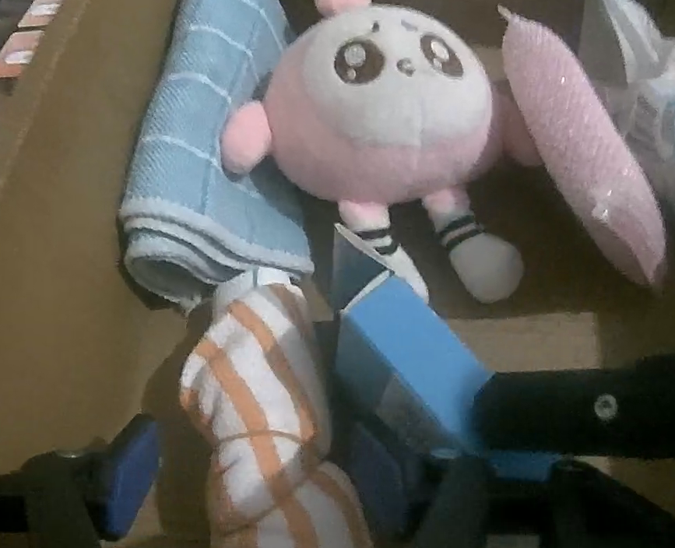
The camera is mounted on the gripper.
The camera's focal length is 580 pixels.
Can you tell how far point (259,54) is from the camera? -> approx. 23.8 cm
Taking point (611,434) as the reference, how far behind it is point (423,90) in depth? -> approx. 10.5 cm
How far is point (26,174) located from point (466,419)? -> approx. 12.9 cm
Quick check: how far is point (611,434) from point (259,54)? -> approx. 20.5 cm
